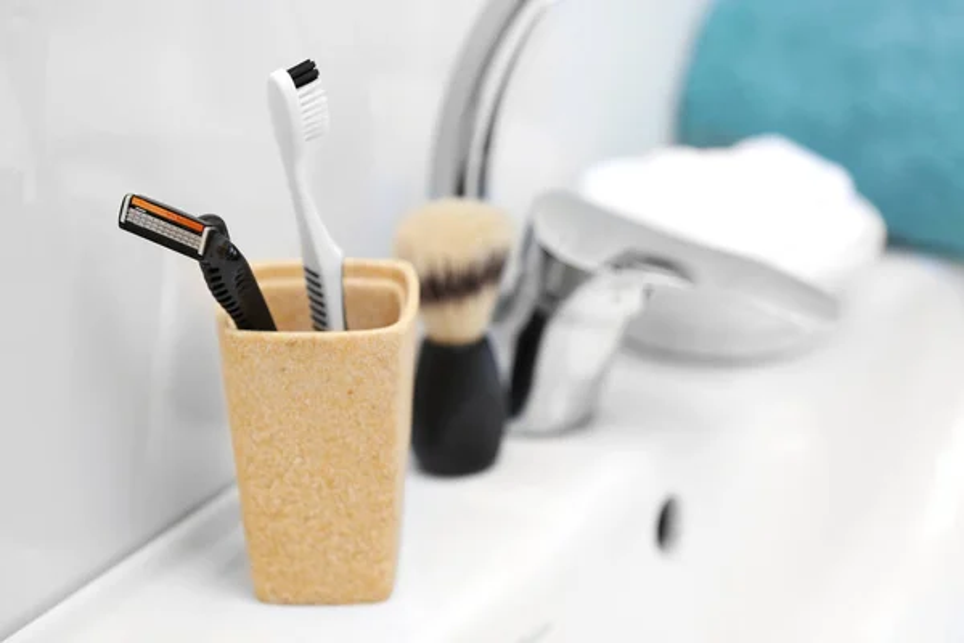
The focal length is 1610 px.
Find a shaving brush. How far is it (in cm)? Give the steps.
Location: (457, 331)
Edges: (457, 200), (457, 473)
Size in the image = 473 − 200 = 273 px
Real size ≈ 10.7 cm
Distance from the camera = focal length × real size / size in the image = 1610 × 10.7 / 273 = 63.1 cm
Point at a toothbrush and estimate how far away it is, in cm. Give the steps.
Location: (294, 140)
Edges: (291, 69), (330, 330)
Size in the image = √((330 − 291)² + (330 − 69)²) = 264 px
Real size ≈ 8.6 cm
Distance from the camera = focal length × real size / size in the image = 1610 × 8.6 / 264 = 52.4 cm
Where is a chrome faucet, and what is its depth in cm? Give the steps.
Location: (608, 298)
Edges: (492, 333), (833, 298)
Size in the image = √((833 − 492)² + (333 − 298)²) = 343 px
Real size ≈ 14.6 cm
Distance from the camera = focal length × real size / size in the image = 1610 × 14.6 / 343 = 68.5 cm
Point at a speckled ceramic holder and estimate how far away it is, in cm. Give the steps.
Location: (322, 434)
Edges: (312, 602), (347, 261)
Size in the image = √((347 − 312)² + (602 − 261)²) = 343 px
Real size ≈ 11.9 cm
Distance from the camera = focal length × real size / size in the image = 1610 × 11.9 / 343 = 55.9 cm
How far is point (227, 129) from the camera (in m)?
0.60
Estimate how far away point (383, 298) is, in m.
0.60
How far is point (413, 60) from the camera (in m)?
0.70
